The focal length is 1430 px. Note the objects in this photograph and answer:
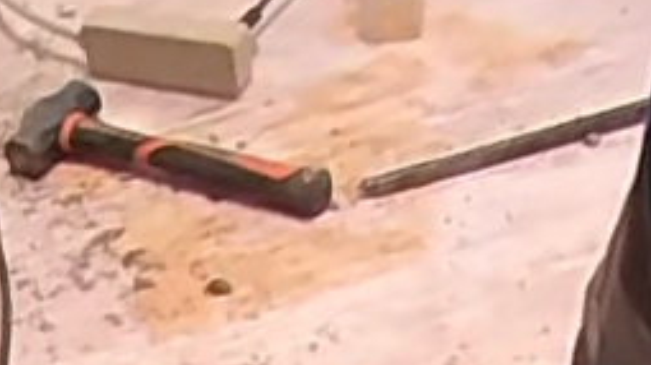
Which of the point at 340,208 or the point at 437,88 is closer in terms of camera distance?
the point at 340,208

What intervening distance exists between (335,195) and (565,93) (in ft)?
0.755

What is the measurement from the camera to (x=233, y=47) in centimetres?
126.8

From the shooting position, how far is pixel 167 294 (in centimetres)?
107.2

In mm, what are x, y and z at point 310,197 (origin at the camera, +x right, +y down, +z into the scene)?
(-12, 12, 1120)

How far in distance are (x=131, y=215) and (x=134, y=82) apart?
0.503 feet

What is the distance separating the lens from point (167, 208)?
1165mm

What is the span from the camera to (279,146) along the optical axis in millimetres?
1197

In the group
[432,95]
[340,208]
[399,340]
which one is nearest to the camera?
[399,340]

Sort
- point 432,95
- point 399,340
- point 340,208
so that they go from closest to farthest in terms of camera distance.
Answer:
1. point 399,340
2. point 340,208
3. point 432,95

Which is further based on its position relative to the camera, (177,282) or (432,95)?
(432,95)

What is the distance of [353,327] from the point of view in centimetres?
102.9

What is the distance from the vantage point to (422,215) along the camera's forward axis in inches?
44.76

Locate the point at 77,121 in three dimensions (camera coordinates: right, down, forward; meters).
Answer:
(-0.209, -0.052, 1.194)

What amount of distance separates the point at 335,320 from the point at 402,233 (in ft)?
0.370

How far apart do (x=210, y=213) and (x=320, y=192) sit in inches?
3.86

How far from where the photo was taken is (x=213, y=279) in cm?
107.9

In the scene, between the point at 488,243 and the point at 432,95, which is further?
the point at 432,95

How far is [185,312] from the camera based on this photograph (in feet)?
3.466

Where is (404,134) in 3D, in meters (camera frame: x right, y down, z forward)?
(0.065, -0.041, 1.206)

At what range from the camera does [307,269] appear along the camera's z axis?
108.4 centimetres

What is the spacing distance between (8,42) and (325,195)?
399 mm

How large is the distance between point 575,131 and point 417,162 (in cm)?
12.9
